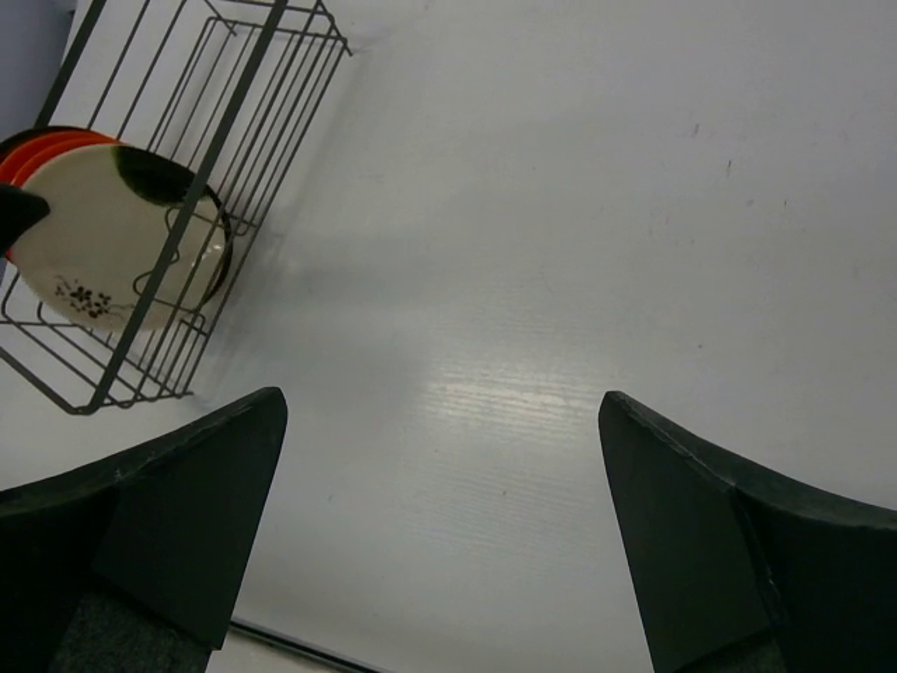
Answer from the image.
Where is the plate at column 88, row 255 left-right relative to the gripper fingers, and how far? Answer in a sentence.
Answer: The off-center distance of the plate at column 88, row 255 from the gripper centerline is 29.2 cm to the left.
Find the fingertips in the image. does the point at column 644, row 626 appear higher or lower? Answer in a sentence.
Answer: In the image, the point at column 644, row 626 appears lower than the fingertips.
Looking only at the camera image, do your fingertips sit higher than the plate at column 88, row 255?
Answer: No.
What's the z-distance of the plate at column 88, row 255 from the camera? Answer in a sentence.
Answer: The plate at column 88, row 255 sits 43.3 cm from the camera.
